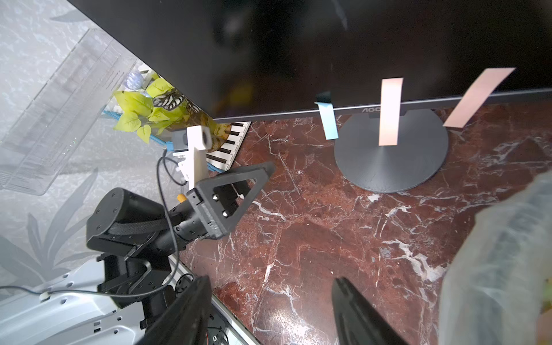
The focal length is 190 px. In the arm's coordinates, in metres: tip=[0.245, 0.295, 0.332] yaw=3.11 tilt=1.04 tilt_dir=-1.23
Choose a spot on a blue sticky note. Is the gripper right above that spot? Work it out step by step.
Blue sticky note: pixel (326, 108)
Spot straight below the gripper: (364, 282)
Gap right in the picture ≈ 0.014 m (measured parallel to the ground, though from here the point appears left of the landing spot)
Gap up in the picture ≈ 0.210 m
Picture right, in the arm's axes = (cos(yaw), sin(yaw)) = (cos(3.11), sin(3.11)) = (-1.000, 0.032)
Picture up, in the arm's axes = (-sin(yaw), cos(yaw)) = (-0.032, -1.000)
Move = gap right × picture right + gap up × picture up = 0.014 × (-1.000, 0.032) + 0.210 × (-0.032, -1.000) = (-0.021, -0.210) m
New position = tip + move = (0.245, 0.295) + (-0.021, -0.210) = (0.224, 0.085) m
Distance to move = √((-0.021)² + (-0.210)²) = 0.211 m
Lined up (within 0.02 m)? 0.211 ≥ 0.02, so no
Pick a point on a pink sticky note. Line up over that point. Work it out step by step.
Pink sticky note: pixel (392, 85)
Spot straight below the gripper: (364, 282)
Gap right in the picture ≈ 0.091 m
Gap up in the picture ≈ 0.184 m
Picture right, in the arm's axes = (cos(yaw), sin(yaw)) = (cos(3.11), sin(3.11)) = (-1.000, 0.032)
Picture up, in the arm's axes = (-sin(yaw), cos(yaw)) = (-0.032, -1.000)
Move = gap right × picture right + gap up × picture up = 0.091 × (-1.000, 0.032) + 0.184 × (-0.032, -1.000) = (-0.097, -0.181) m
New position = tip + move = (0.245, 0.295) + (-0.097, -0.181) = (0.148, 0.114) m
Distance to move = √((-0.097)² + (-0.181)²) = 0.205 m
Already lined up (within 0.02 m)? 0.205 ≥ 0.02, so no
